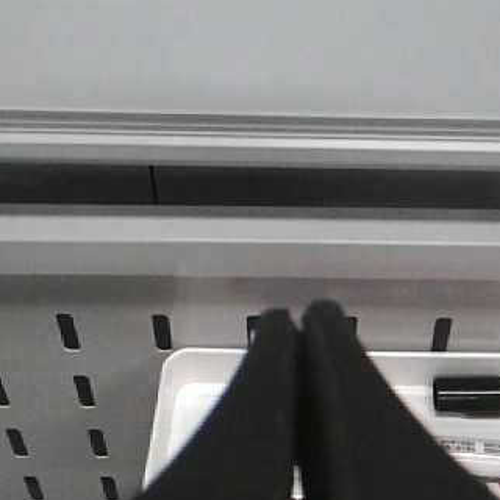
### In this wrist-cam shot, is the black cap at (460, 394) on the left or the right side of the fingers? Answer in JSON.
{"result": "right"}

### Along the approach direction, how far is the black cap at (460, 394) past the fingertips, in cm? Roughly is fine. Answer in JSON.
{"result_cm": 18}

